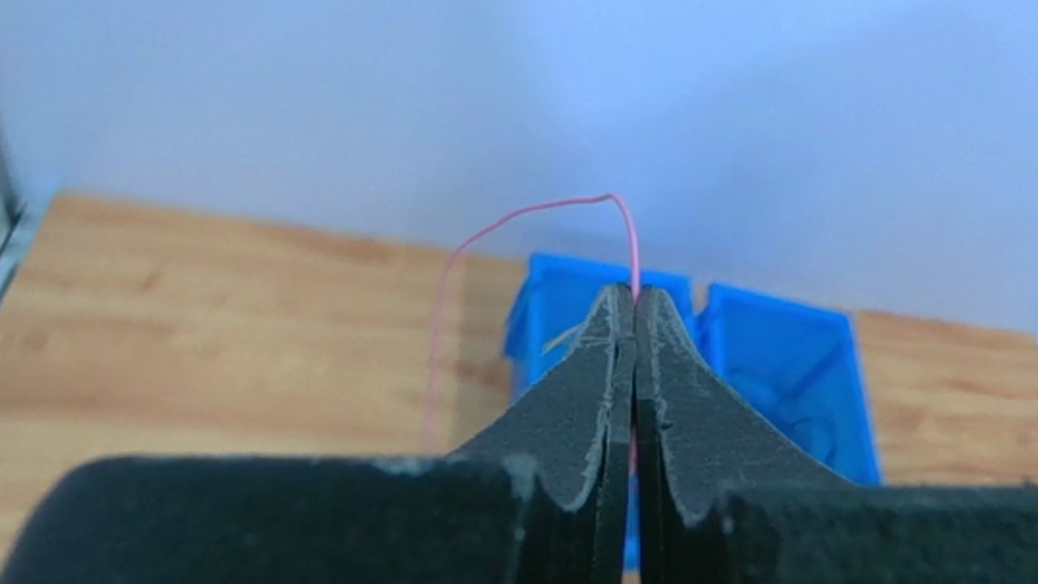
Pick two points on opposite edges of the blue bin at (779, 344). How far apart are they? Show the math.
True span: about 18.2 cm
Edge pixels: (711, 287), (867, 418)
Apparent span = sqrt((867 - 711)^2 + (418 - 287)^2) = 204 px
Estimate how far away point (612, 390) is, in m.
0.095
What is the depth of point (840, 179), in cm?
81.2
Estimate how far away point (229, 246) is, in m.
0.754
